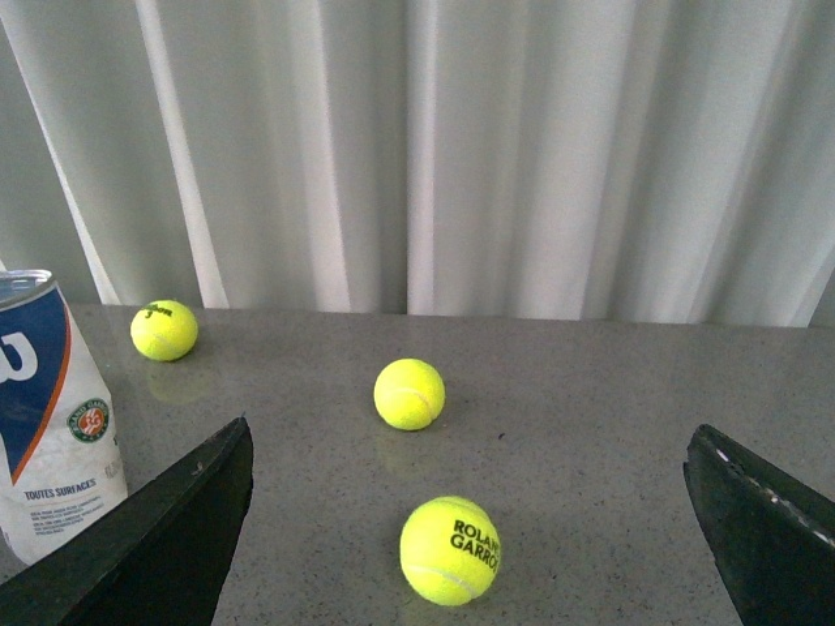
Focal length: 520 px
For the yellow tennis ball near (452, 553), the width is 6.7 cm.
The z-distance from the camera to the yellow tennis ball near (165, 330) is 57.5 cm.
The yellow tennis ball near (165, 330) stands 6.7 cm high.
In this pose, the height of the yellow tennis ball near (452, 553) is 6.1 cm.
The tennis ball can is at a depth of 32.1 cm.
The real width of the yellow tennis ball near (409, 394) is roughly 6.7 cm.
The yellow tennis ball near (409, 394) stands 6.4 cm high.
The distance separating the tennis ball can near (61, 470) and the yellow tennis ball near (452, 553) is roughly 25.1 cm.
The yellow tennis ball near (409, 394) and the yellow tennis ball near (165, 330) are 29.5 cm apart.
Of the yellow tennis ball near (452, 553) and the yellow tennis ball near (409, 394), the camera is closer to the yellow tennis ball near (452, 553).
